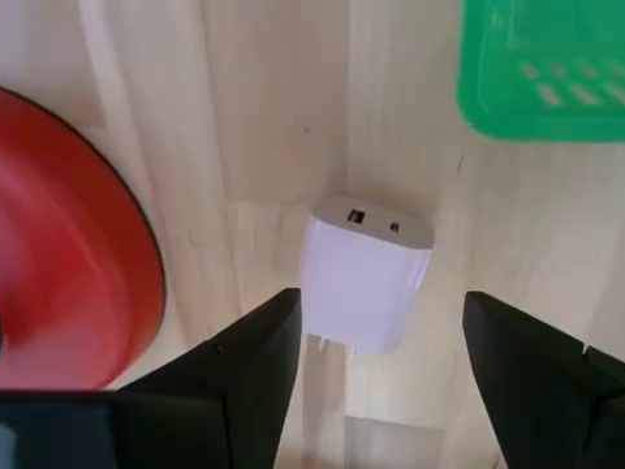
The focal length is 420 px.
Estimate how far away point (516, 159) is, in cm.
13.0
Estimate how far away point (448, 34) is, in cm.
12.0
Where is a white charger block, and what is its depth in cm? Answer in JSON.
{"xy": [366, 248], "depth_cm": 11.9}
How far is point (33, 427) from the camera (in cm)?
3.6
